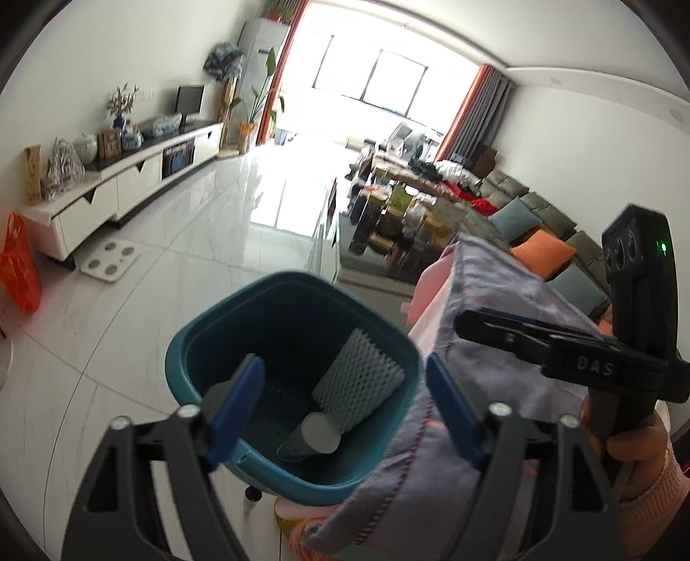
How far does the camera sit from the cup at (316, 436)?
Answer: 0.27m
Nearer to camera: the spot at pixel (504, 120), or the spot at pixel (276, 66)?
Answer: The spot at pixel (276, 66)
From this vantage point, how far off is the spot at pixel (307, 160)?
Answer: 2.96m
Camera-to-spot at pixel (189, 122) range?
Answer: 1.75m
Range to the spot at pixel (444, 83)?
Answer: 3.38m
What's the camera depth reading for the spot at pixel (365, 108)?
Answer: 3.80m
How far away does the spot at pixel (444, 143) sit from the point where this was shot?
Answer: 3.07m
